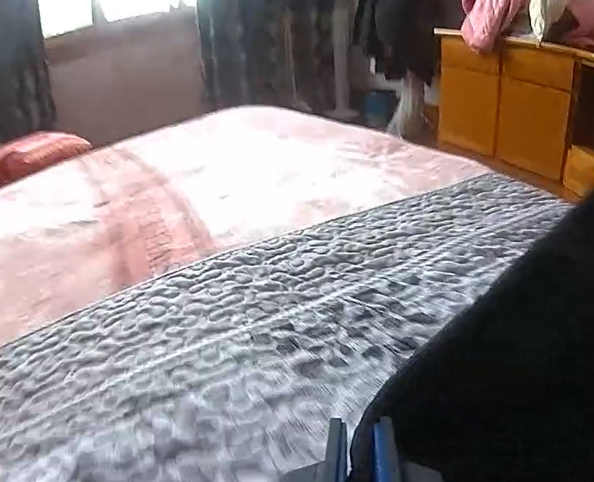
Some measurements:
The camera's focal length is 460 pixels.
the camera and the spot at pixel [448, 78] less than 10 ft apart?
yes

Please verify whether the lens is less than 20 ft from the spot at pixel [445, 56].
yes

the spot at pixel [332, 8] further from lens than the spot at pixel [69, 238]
yes

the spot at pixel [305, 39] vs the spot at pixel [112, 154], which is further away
the spot at pixel [305, 39]

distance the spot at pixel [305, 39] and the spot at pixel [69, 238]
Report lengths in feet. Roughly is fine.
10 ft

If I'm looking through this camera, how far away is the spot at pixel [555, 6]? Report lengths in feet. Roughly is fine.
5 ft

